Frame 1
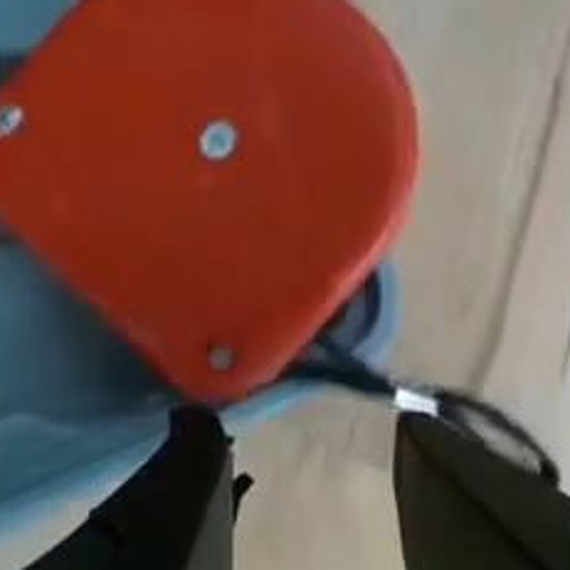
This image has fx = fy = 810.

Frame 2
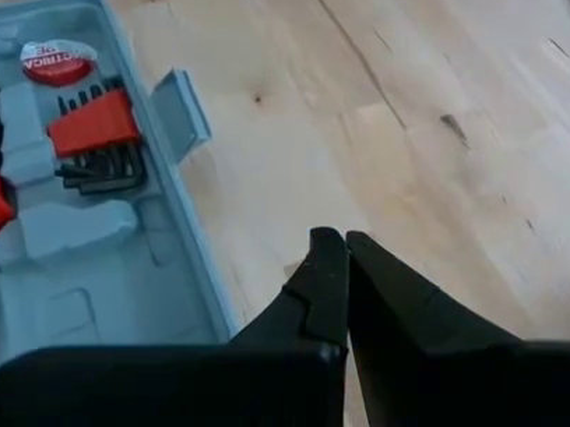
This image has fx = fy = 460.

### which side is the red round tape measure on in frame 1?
left

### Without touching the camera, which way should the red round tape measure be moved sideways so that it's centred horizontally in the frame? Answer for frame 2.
right

